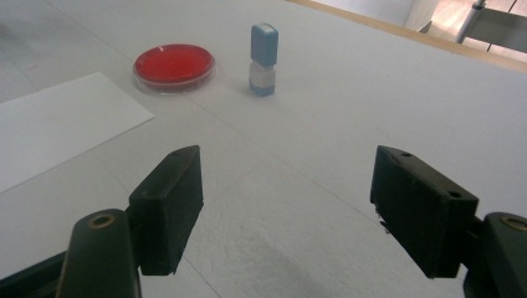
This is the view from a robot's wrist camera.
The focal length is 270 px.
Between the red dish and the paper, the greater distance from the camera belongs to the red dish.
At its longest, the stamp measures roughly 6.2cm.
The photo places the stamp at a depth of 23.1cm.
